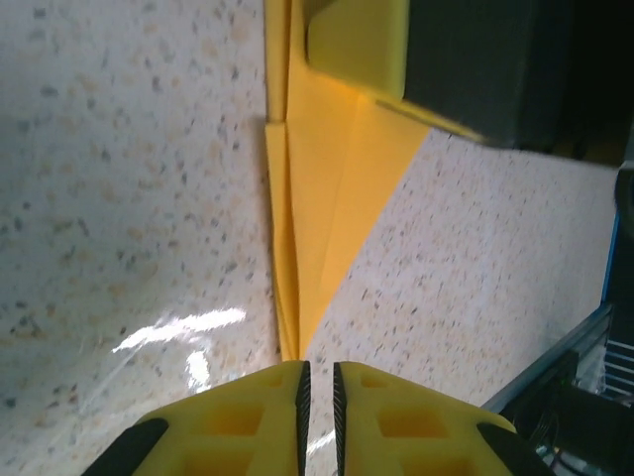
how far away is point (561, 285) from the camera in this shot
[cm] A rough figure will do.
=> Maybe 39 cm.
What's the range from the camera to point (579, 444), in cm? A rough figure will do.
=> Around 34 cm.
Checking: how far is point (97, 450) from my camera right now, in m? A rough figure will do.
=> That's 0.10 m.
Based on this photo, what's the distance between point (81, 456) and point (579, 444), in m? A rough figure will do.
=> 0.41 m or so.
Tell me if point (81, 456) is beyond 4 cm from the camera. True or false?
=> True.
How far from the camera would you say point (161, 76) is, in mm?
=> Around 101 mm.
